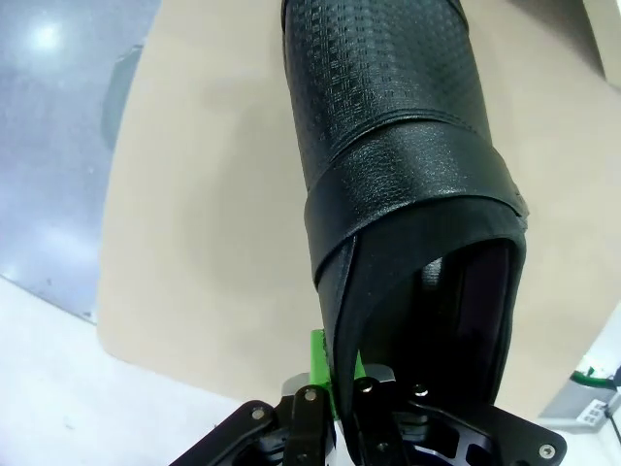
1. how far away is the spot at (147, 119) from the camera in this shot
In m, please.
Maybe 0.253 m.
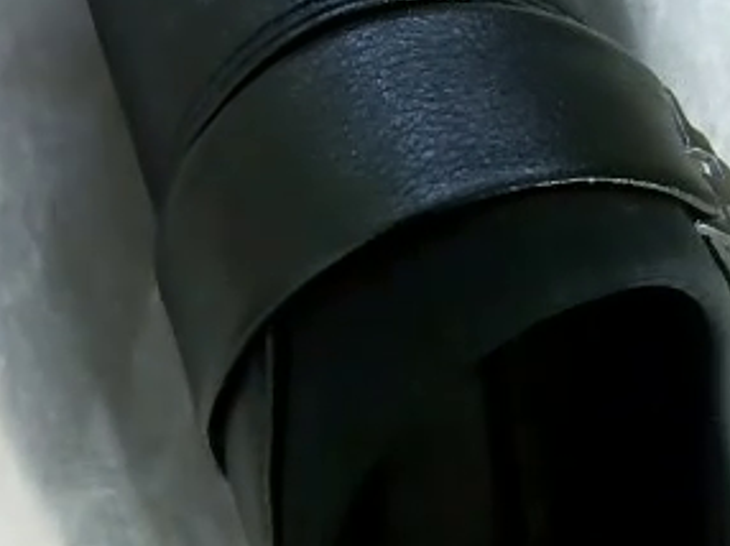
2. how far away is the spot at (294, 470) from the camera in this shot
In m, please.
Maybe 0.090 m.
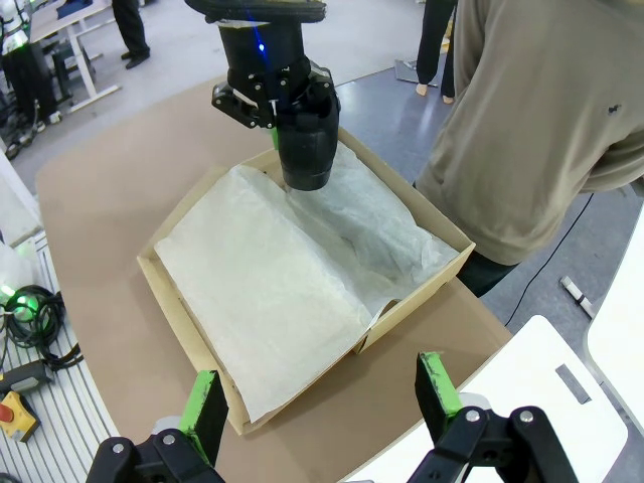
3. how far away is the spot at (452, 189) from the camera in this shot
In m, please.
Maybe 0.646 m.
